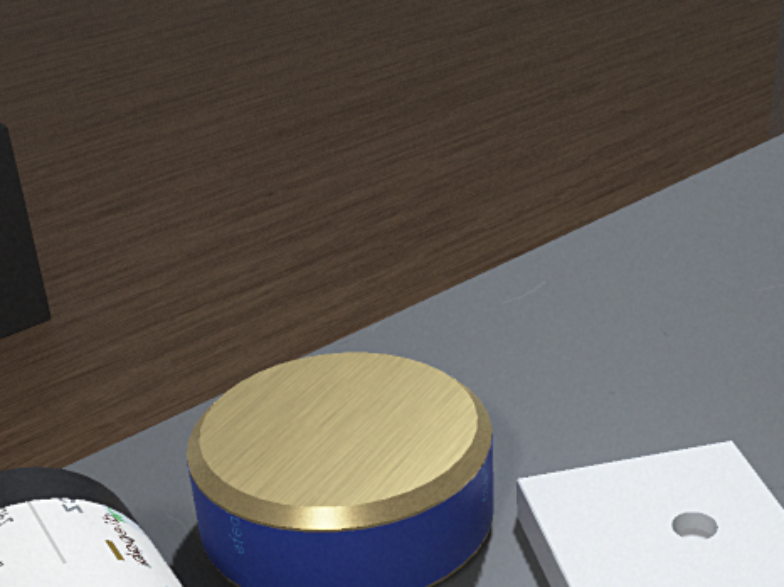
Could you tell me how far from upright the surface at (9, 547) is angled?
87°

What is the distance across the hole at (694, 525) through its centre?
0.013 m

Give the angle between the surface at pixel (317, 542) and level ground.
90°

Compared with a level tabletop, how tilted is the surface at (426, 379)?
0°

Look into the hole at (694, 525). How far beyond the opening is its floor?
0.006 m

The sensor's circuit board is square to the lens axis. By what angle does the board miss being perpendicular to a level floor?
28°

